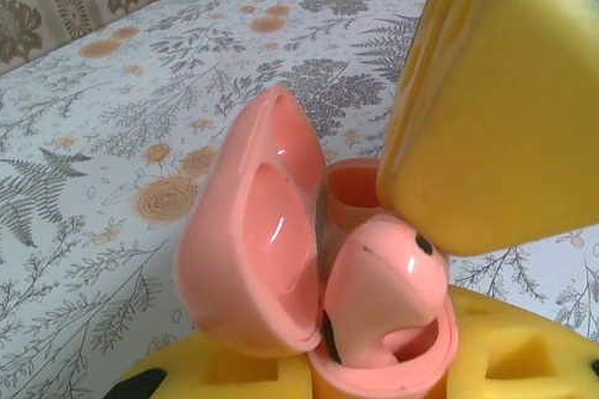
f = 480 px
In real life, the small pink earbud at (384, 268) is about 2 cm long.
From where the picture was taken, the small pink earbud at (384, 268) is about 6 cm away.
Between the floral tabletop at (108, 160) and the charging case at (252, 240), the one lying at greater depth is the floral tabletop.
